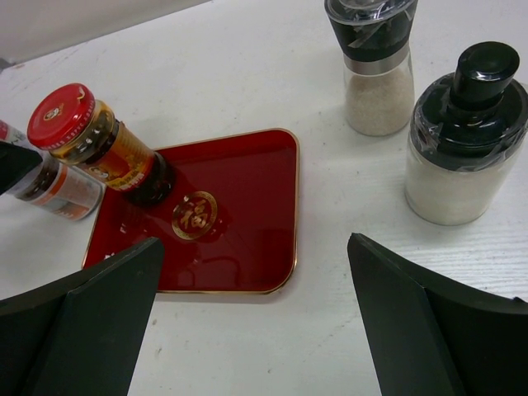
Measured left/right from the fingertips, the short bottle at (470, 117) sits 11.3 centimetres right.
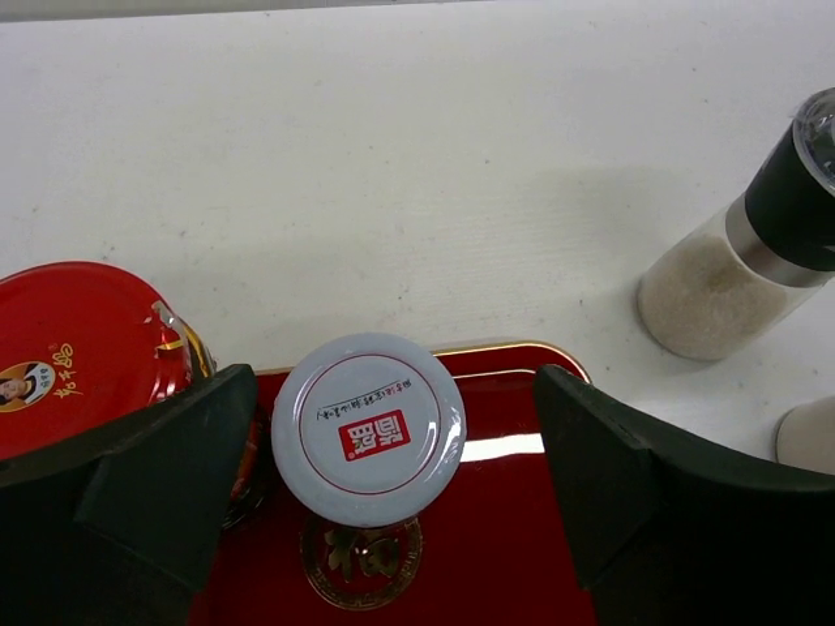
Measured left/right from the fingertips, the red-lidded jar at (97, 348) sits 7.1 centimetres left.
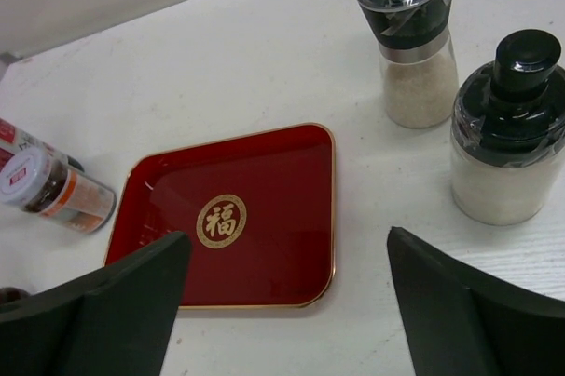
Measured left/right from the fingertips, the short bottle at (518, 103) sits 10.9 centimetres right.
